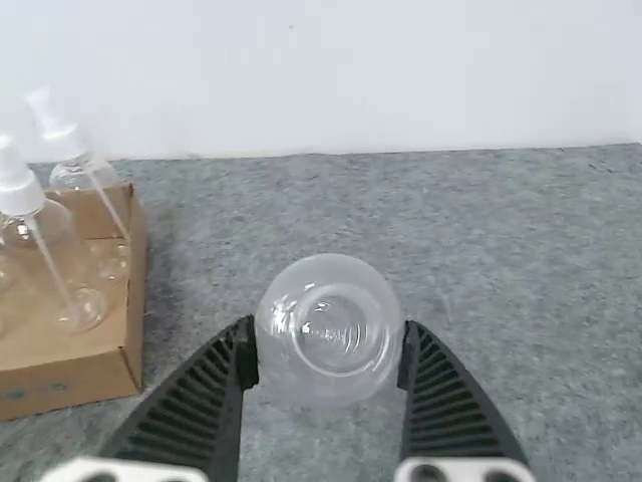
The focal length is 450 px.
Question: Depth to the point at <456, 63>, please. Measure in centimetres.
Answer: Estimated at 44.1 centimetres.

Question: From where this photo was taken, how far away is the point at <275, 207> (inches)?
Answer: 16.6 inches from the camera.

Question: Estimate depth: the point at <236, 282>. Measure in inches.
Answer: It's 14.0 inches away.

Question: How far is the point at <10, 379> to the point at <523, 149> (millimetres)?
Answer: My estimate is 503 millimetres.

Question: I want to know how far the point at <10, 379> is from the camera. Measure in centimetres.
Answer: Around 24.5 centimetres.

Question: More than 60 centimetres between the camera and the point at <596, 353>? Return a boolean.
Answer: false

